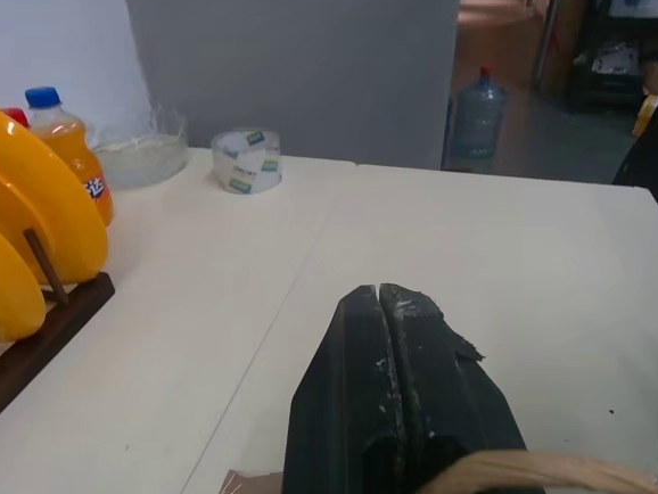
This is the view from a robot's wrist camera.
sensor-to-surface at column 32, row 162 distance: 338 mm
distance camera to the surface at column 131, row 320: 420 mm
the surface at column 75, row 212 camera distance: 366 mm
depth to the surface at column 87, row 361: 378 mm
the surface at column 48, row 163 z distance from camera: 343 mm
line length the surface at column 32, row 162 to the surface at column 618, row 384: 476 mm
the surface at column 618, row 384 depth estimate: 338 mm
the surface at column 229, row 435 depth from viewpoint: 317 mm
